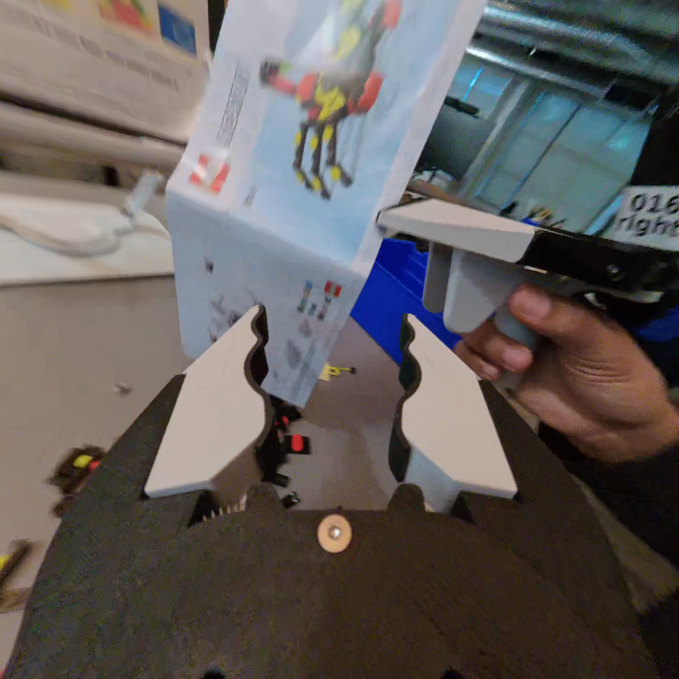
Checking: how far is the spot at (250,320) from my camera right now? I need it in cm. Answer in JSON.
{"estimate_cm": 12}
the camera and the spot at (379,34) more than 8 centimeters apart? Answer in JSON.
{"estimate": true}
How far off is the spot at (93,603) from whoever took this picture? I need it in cm. Answer in JSON.
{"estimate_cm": 5}
